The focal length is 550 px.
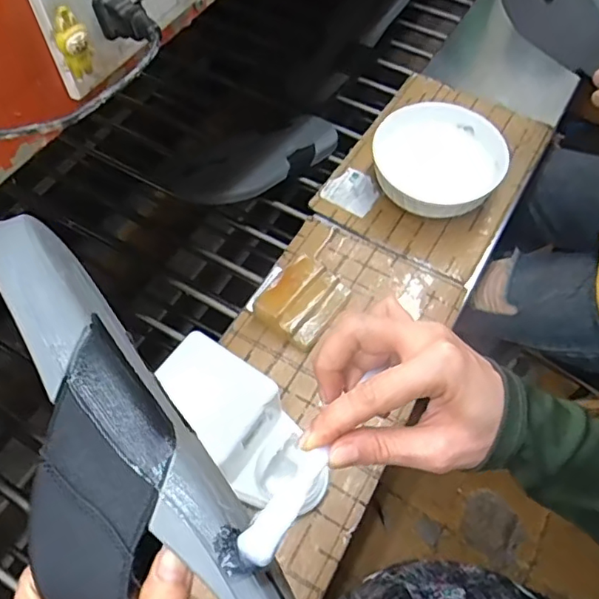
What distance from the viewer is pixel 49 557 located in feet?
0.72

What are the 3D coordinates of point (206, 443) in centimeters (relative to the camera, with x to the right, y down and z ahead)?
(-8.6, 13.4, 51.0)

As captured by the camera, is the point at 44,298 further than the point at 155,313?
No

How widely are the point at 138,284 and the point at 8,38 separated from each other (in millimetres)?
992

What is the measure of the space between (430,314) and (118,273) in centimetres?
78.7

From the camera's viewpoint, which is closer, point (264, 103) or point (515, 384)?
point (515, 384)

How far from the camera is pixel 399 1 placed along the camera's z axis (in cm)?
98.7

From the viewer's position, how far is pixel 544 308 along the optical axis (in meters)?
0.81

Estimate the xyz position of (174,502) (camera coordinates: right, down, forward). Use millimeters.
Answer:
(-52, 84, 227)

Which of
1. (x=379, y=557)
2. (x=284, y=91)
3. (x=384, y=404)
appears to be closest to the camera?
(x=384, y=404)

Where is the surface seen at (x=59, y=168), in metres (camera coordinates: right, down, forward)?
(-0.487, -0.266, 1.111)

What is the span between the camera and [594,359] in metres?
0.80

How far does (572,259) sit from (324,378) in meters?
0.69

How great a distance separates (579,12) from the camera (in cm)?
66.2

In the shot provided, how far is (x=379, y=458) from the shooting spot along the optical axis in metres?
0.27

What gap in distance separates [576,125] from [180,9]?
0.88 meters

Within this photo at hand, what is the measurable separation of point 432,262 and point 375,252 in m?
0.08

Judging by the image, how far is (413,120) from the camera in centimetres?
75.9

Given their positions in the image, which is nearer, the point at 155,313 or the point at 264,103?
the point at 264,103

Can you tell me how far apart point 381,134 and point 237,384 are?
409 mm

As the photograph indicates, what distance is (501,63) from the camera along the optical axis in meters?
1.10

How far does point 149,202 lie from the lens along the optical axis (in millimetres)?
1214

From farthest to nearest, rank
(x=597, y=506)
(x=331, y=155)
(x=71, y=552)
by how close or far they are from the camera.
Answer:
(x=331, y=155)
(x=597, y=506)
(x=71, y=552)
